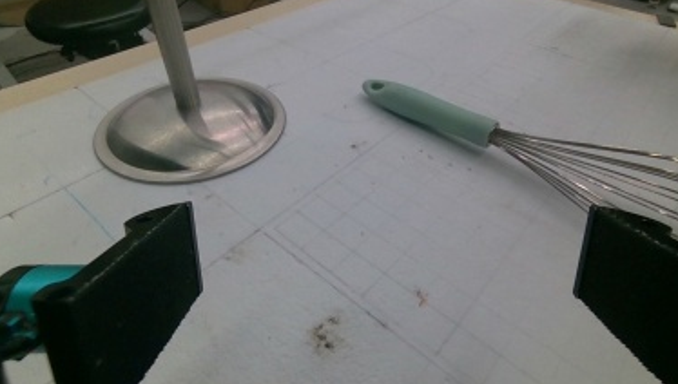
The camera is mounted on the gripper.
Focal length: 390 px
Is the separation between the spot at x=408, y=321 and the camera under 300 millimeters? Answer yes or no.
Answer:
yes
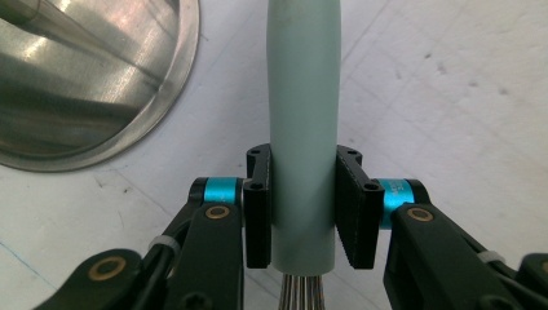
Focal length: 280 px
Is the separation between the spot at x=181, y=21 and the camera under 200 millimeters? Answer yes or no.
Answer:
yes
